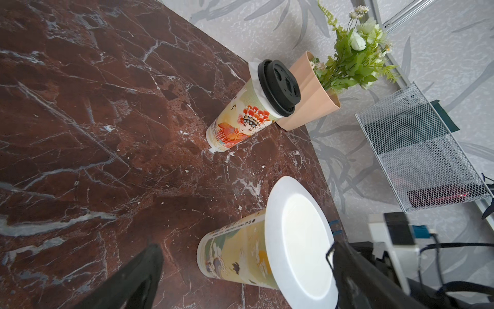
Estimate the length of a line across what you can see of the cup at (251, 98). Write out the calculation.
Physical size ~ 15.3 cm
Edge pixels: (216, 118), (293, 75)
Apparent size = sqrt((293 - 216)**2 + (118 - 75)**2) = 88 px
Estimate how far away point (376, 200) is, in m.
0.67
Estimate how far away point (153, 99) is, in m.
0.31
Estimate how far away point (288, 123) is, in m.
0.60
